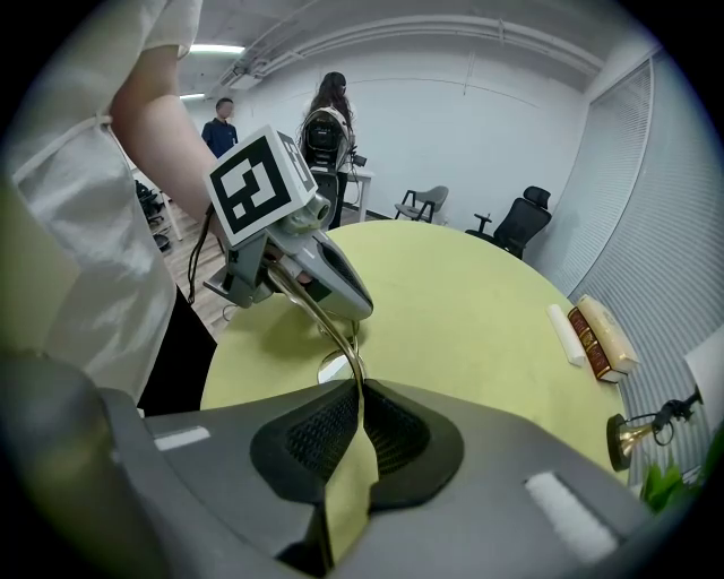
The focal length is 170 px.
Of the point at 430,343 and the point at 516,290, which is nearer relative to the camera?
the point at 430,343

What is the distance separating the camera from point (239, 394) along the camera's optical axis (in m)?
0.14

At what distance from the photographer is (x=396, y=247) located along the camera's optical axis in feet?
1.35

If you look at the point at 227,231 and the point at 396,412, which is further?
the point at 227,231

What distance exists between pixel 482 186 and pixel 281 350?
2434 mm

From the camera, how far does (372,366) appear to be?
7.17 inches

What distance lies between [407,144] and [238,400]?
108.97 inches

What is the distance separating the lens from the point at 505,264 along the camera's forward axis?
474 millimetres

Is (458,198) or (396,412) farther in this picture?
(458,198)

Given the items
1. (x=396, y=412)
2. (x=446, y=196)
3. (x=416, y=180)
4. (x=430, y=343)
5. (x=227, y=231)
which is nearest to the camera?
(x=396, y=412)

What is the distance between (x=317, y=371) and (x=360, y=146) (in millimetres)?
3069

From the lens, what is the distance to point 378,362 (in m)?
0.19

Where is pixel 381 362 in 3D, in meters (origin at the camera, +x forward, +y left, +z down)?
(0.188, -0.021, 0.080)

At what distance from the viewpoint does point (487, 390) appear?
0.556 feet

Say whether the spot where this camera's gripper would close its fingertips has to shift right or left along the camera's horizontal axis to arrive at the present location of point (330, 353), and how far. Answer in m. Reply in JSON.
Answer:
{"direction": "left", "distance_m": 0.030}

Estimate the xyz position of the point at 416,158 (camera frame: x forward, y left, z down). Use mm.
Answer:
(1850, -707, -1773)

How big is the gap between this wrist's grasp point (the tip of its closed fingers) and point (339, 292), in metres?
0.07

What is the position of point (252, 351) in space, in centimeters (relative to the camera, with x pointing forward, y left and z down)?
(17.2, 12.8, 6.8)

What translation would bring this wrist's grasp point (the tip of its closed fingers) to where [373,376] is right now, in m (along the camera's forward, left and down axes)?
(0.068, -0.019, 0.038)

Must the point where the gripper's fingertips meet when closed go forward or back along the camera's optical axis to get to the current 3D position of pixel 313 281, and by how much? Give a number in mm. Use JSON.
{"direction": "forward", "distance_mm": 32}

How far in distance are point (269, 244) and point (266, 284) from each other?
5.0 centimetres

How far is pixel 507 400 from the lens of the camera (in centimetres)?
15.9

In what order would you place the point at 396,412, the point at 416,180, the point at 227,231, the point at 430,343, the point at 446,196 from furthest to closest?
the point at 416,180 > the point at 446,196 > the point at 430,343 > the point at 227,231 > the point at 396,412

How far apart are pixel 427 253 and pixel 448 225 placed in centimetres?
212.0

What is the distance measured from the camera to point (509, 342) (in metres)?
0.23

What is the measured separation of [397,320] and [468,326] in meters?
0.12

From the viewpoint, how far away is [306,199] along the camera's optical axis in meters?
0.10
